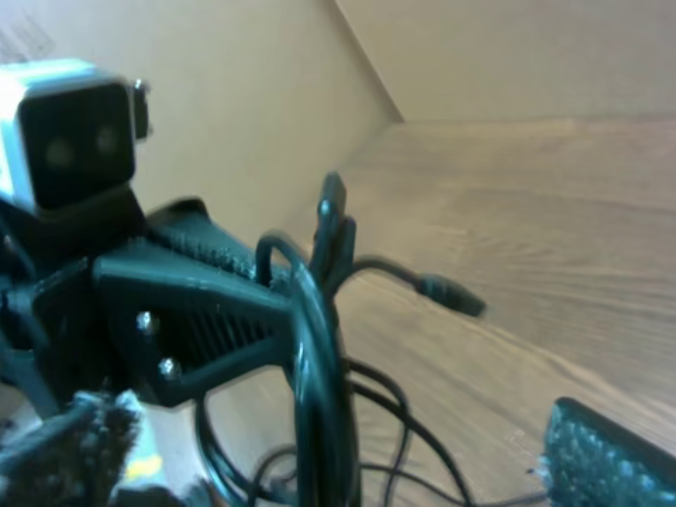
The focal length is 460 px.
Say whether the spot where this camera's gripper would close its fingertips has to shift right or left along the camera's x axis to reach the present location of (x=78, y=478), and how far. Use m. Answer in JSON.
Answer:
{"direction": "left", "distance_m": 0.043}

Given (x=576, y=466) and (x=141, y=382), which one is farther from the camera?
(x=141, y=382)

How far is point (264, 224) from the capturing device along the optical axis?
1.02 m

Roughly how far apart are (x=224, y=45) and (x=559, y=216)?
0.70 m

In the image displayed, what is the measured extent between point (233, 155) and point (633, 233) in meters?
0.74

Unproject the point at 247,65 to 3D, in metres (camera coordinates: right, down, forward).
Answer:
(-0.185, -0.384, 0.932)

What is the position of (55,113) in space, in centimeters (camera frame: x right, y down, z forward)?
(-8.9, -4.4, 14.5)

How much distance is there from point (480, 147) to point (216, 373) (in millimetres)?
734

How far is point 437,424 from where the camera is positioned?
47.0 centimetres

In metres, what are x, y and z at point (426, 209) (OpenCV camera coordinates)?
(0.147, -0.074, 0.759)

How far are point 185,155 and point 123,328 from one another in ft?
2.66

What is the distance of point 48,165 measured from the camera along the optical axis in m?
0.15

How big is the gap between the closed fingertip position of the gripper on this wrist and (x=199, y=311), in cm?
8.3

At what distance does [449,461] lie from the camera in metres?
0.43

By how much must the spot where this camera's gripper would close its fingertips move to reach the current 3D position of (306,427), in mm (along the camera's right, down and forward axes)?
(-10, 11, 25)

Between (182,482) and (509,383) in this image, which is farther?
(182,482)

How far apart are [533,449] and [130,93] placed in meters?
0.41

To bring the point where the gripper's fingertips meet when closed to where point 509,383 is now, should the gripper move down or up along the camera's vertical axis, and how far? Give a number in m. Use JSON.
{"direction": "down", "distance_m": 0.096}

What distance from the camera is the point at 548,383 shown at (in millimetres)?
431

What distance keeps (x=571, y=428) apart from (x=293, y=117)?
0.99m

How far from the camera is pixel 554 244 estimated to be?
1.792ft

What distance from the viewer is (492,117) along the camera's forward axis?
839 mm

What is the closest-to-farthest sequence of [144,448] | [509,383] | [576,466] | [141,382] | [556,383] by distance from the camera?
[576,466]
[141,382]
[556,383]
[509,383]
[144,448]

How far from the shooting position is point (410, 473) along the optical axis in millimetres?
451

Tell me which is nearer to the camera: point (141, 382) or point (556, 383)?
point (141, 382)

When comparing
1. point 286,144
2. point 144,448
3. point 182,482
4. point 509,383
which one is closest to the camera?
point 509,383

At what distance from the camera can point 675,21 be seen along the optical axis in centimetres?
50.4
